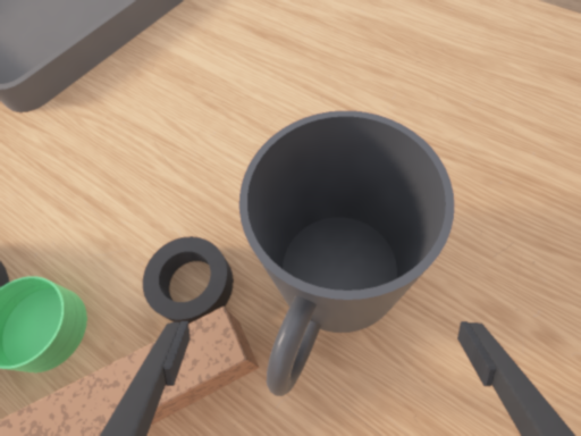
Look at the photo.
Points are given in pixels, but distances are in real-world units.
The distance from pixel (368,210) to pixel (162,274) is 13.4 centimeters.
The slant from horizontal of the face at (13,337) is 0 degrees.
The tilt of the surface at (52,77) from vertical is 0 degrees.
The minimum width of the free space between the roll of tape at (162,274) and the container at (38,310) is 4.4 centimeters.
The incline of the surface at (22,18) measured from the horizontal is 0 degrees.
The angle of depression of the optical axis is 64 degrees.
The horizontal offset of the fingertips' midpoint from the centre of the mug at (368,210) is 5.9 centimeters.
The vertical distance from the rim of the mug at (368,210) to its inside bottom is 9.7 centimeters.
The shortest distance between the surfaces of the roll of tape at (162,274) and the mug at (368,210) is 2.8 centimeters.
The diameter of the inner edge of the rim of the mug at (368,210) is 8.2 centimeters.
